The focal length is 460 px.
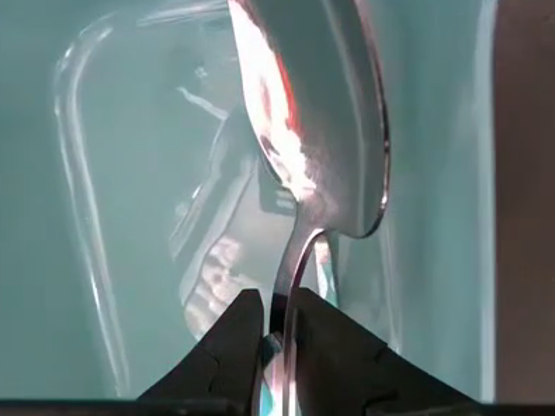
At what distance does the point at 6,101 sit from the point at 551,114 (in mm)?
207

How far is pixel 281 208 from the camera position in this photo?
0.192 metres

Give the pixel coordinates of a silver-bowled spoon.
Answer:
(311, 111)

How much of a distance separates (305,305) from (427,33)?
0.403 ft

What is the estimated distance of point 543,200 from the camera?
7.02 inches

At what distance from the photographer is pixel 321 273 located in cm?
19.2

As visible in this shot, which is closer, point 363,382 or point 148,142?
point 363,382

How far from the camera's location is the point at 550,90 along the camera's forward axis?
171 millimetres

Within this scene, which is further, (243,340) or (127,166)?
(127,166)

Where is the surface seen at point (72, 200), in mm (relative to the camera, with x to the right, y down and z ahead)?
(-97, -4, 205)

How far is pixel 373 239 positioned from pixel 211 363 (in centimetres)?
13.2

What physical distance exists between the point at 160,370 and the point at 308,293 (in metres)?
0.140

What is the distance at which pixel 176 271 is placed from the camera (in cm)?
20.3

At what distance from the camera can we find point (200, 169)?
0.647 feet

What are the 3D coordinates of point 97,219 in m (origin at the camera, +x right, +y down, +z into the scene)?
(-0.085, 0.006, 0.206)

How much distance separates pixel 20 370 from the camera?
0.171 metres

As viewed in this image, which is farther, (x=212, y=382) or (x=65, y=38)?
(x=65, y=38)

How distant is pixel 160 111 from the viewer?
0.641ft
